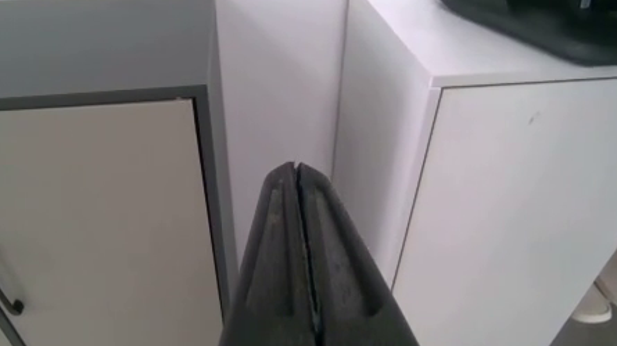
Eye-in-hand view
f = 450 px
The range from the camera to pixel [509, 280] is 20.4 inches.
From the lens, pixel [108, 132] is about 13.2 inches away.
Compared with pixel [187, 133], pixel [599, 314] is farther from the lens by 11.7 inches.
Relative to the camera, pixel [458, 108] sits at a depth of 14.7 inches.
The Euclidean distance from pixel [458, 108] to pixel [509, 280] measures 9.7 inches.
